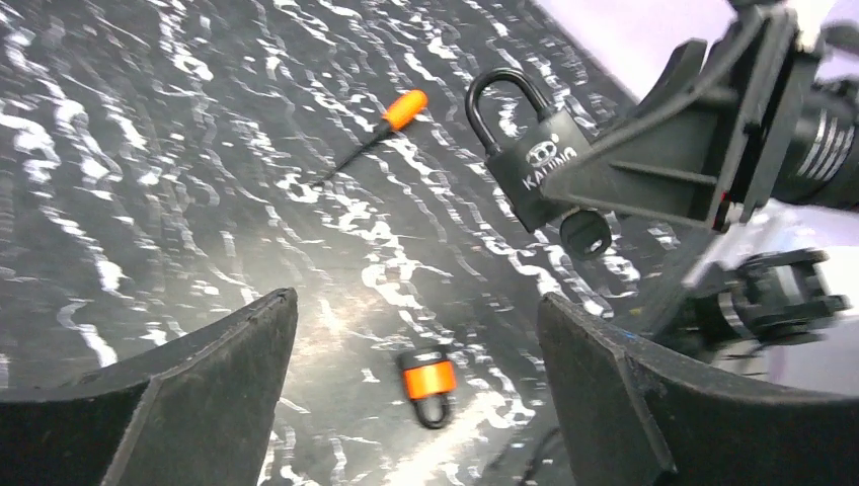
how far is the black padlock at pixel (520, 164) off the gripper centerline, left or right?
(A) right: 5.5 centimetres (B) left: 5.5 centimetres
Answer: A
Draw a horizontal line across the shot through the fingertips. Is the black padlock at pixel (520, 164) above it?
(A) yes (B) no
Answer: A
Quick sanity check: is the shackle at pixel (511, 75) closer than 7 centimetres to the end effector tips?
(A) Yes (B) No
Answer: B
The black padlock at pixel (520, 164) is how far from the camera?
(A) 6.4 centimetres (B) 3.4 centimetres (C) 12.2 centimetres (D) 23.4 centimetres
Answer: D
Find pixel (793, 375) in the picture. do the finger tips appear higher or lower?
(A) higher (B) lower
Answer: A
